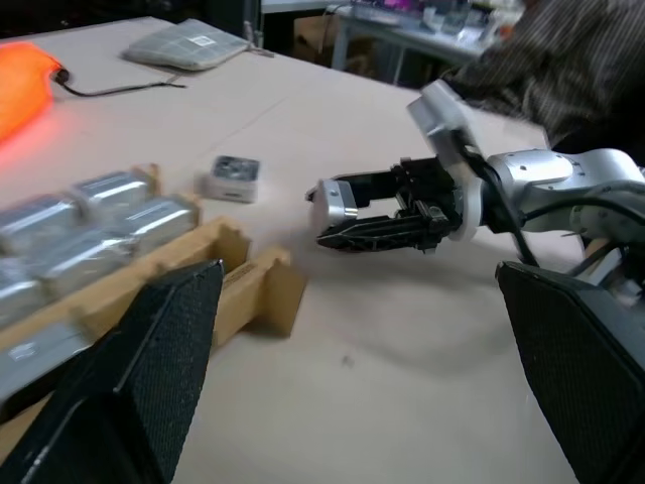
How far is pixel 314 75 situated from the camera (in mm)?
676

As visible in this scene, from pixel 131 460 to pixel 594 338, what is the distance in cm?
7.8

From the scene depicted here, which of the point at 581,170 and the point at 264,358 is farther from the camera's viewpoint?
the point at 581,170

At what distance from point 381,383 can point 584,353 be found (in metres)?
0.175

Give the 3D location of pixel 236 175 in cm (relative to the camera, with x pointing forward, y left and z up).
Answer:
(34.5, 7.5, 5.8)

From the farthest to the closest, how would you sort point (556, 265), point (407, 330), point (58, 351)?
1. point (556, 265)
2. point (407, 330)
3. point (58, 351)

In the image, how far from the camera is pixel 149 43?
584 millimetres

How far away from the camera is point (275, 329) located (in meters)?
0.250

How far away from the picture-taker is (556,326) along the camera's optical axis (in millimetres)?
77

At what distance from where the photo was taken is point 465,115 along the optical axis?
25.4 cm

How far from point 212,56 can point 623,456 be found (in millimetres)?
670

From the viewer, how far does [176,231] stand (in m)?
0.247

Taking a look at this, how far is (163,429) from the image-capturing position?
0.218 ft

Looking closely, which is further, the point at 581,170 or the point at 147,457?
the point at 581,170

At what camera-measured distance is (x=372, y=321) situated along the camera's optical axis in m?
0.267

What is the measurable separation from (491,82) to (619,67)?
25.4 centimetres

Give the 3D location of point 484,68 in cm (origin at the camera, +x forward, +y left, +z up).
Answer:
(97.0, -39.5, 43.0)

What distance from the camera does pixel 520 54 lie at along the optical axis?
35.74 inches

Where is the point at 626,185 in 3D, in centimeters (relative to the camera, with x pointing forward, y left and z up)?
(27.2, -20.9, 4.0)

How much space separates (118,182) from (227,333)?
0.421 feet

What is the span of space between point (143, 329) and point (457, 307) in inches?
10.30

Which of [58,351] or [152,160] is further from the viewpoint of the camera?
[152,160]

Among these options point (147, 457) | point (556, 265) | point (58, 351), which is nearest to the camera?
point (147, 457)
